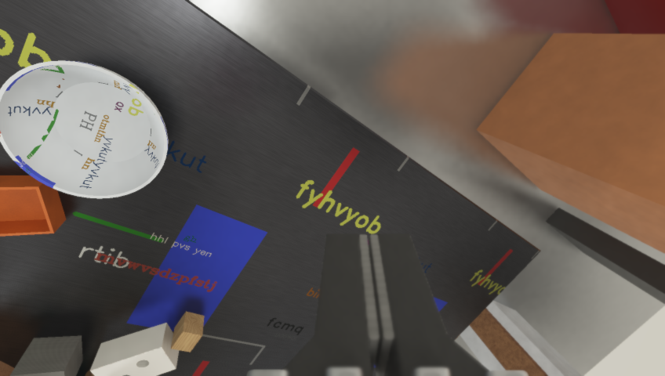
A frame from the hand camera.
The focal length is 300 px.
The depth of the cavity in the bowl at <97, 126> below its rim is 3.4 cm.
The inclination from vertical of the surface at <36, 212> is 90 degrees.
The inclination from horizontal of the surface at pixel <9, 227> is 90 degrees.
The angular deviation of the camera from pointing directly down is 32 degrees.
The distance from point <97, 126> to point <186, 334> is 24.6 cm.
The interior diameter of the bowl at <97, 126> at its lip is 10.0 cm.
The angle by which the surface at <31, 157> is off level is 74 degrees.
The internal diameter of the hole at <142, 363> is 1.3 cm.
